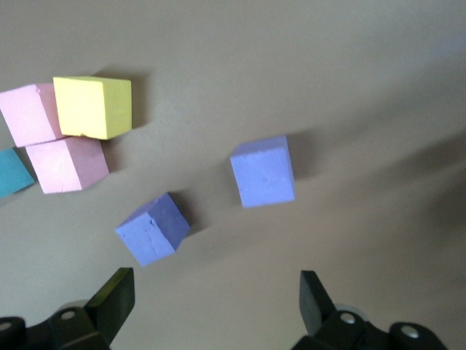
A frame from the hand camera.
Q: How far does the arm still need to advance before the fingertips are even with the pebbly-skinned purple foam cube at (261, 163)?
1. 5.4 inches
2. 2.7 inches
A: 1. 5.4 inches
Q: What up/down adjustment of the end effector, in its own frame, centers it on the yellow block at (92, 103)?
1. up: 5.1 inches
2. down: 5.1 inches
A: 1. up: 5.1 inches
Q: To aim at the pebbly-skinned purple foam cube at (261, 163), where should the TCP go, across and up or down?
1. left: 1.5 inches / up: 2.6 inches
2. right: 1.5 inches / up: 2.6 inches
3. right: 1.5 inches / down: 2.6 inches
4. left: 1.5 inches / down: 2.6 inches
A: 2. right: 1.5 inches / up: 2.6 inches
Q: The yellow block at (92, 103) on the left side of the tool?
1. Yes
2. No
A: 1. Yes
